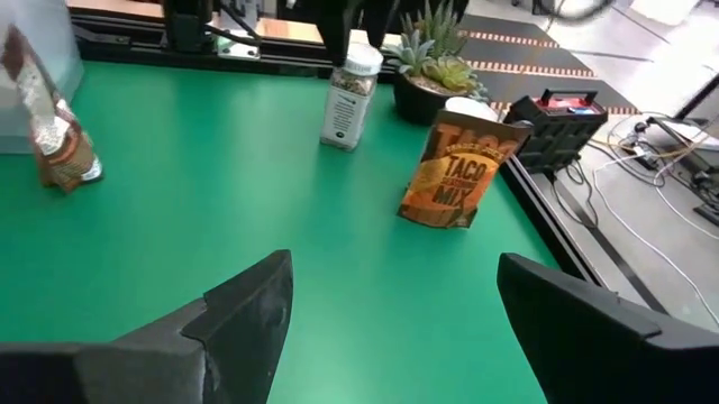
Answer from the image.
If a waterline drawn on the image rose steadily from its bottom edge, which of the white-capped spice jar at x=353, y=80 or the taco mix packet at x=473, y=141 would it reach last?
The white-capped spice jar
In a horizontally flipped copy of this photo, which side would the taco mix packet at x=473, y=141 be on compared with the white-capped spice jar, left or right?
Left
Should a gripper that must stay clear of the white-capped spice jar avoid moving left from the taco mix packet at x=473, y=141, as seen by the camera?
Yes
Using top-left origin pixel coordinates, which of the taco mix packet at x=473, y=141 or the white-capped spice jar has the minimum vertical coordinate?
The white-capped spice jar
